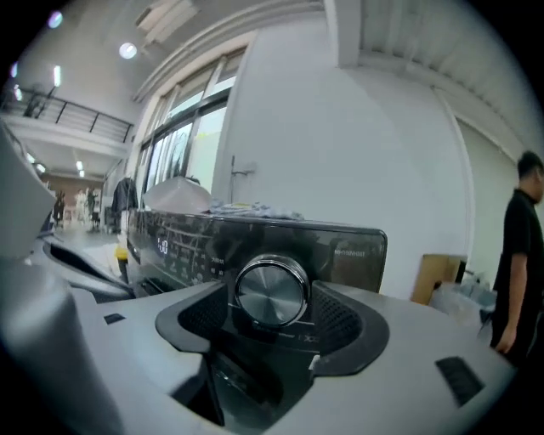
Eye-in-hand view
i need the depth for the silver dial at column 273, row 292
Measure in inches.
Roughly 3.8 in from the viewpoint.
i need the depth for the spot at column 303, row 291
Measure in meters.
The spot at column 303, row 291 sits about 0.094 m away.
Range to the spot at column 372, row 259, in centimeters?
9.7 cm.
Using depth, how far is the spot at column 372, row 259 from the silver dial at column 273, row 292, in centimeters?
9.4 cm
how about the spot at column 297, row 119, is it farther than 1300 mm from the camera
nope
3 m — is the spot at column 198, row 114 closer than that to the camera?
yep
